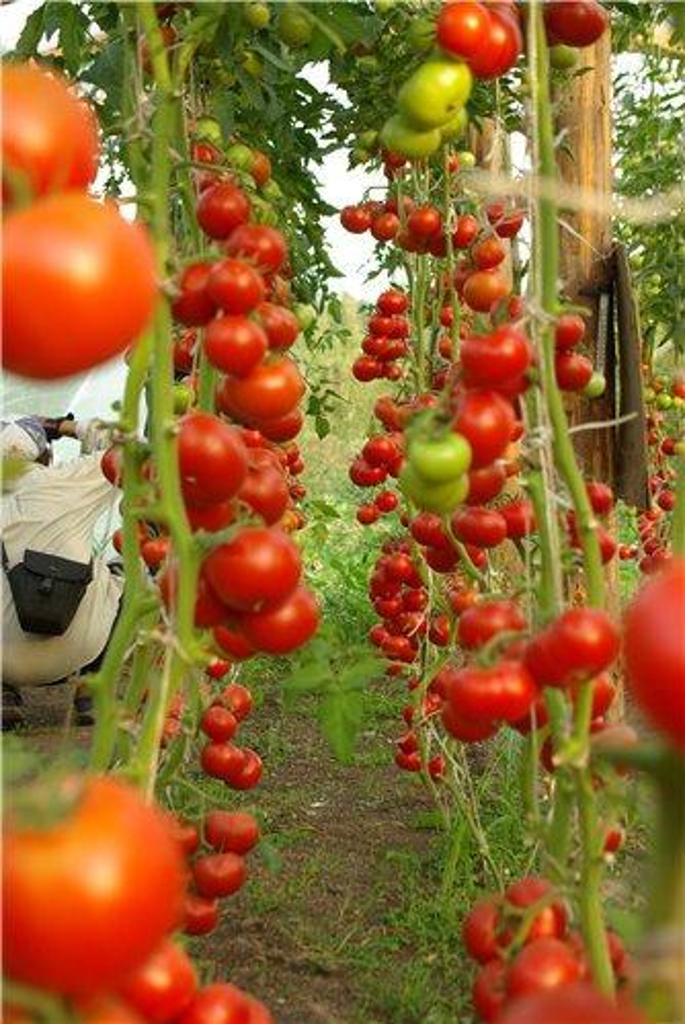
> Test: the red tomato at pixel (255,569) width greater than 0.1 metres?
No
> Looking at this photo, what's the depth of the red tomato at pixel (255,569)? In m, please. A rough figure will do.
1.3 metres
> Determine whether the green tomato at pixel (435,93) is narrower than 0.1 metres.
Yes
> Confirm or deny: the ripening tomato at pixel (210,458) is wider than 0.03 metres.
Yes
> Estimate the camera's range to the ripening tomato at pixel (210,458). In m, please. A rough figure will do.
1.4 metres
